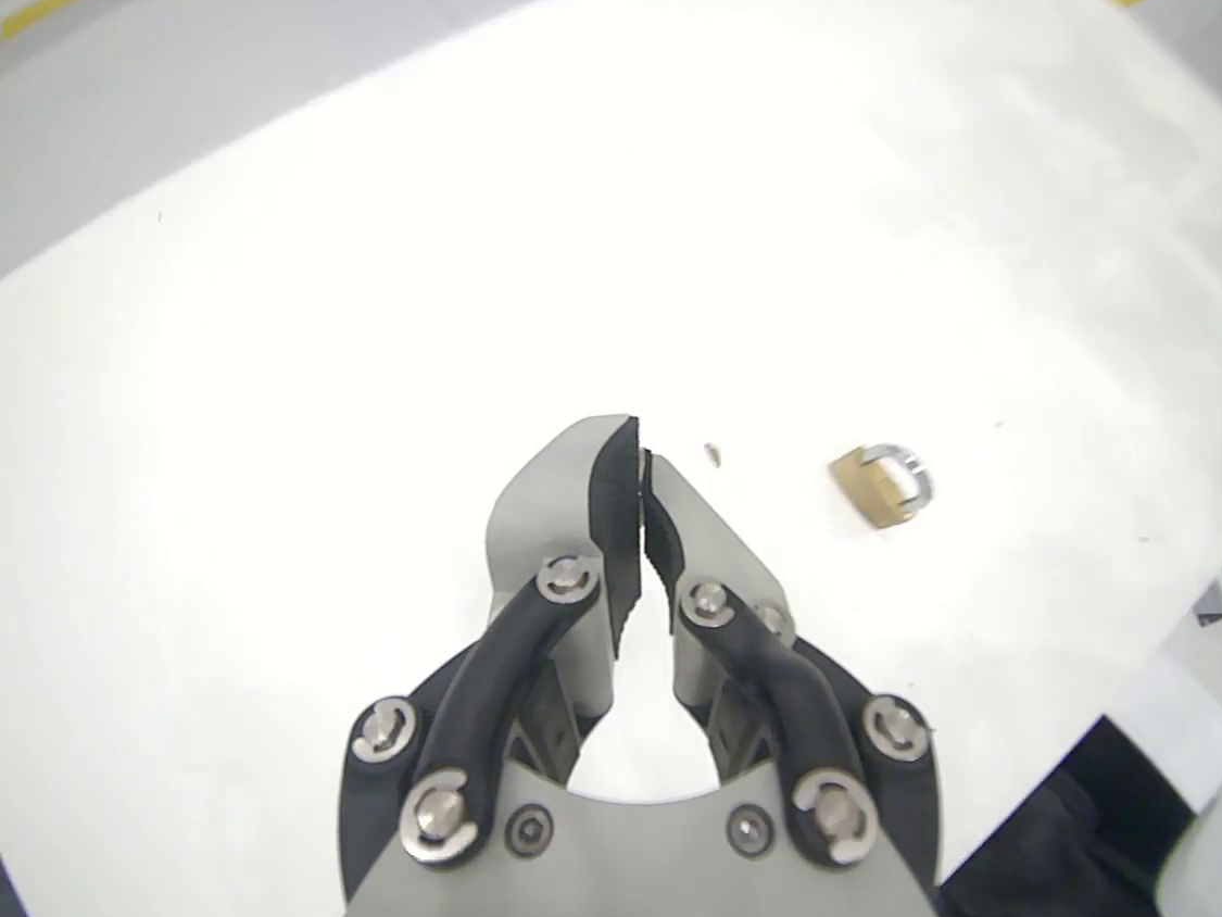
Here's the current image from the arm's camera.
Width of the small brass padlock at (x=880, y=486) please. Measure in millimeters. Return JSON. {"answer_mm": 41}
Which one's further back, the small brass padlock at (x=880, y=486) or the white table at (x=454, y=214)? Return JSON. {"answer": "white table"}
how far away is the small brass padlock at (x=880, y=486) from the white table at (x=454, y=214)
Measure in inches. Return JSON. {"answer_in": 11.6}
